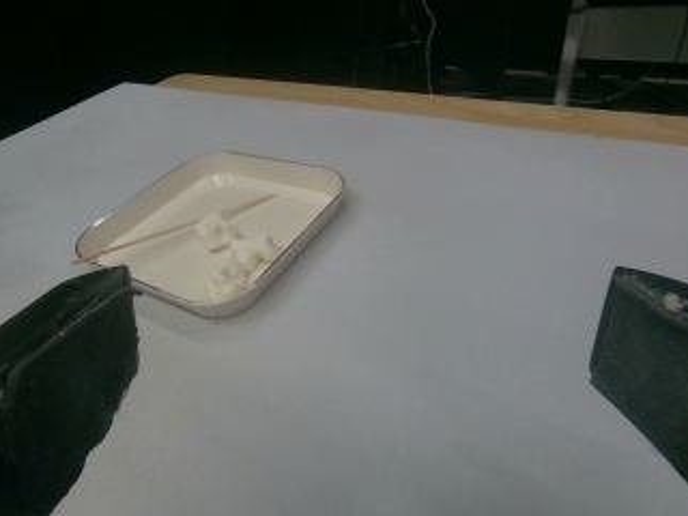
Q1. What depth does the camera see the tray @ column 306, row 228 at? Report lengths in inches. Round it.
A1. 11 inches.

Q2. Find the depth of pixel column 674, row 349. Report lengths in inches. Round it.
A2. 3 inches.

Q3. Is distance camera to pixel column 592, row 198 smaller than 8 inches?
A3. No.

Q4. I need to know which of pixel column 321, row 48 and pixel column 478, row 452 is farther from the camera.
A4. Pixel column 321, row 48.

